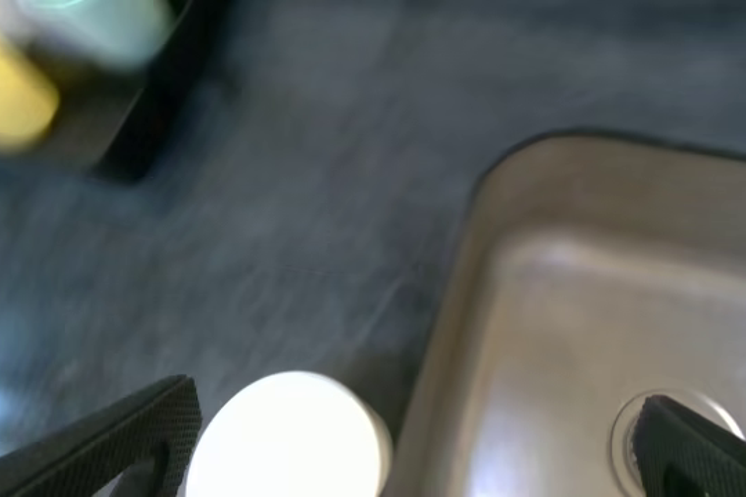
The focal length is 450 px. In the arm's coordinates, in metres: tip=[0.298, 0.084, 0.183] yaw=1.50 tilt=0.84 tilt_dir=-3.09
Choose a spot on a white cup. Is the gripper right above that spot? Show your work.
White cup: pixel (288, 435)
Going straight down, the gripper lands at: (455, 413)
Gap right in the picture ≈ -0.067 m
Gap up in the picture ≈ -0.011 m
Picture right, in the arm's axes = (cos(yaw), sin(yaw)) = (cos(1.50), sin(1.50)) = (0.071, 0.997)
Picture up, in the arm's axes = (-sin(yaw), cos(yaw)) = (-0.997, 0.071)
Move = gap right · picture right + gap up · picture up = -0.067 · (0.071, 0.997) + (-0.011) · (-0.997, 0.071) = (0.006, -0.068) m
New position = tip + move = (0.298, 0.084) + (0.006, -0.068) = (0.304, 0.016) m
Length of the move = √(0.006² + (-0.068)²) = 0.068 m
Lined up (within 0.02 m)? 0.068 ≥ 0.02, so no
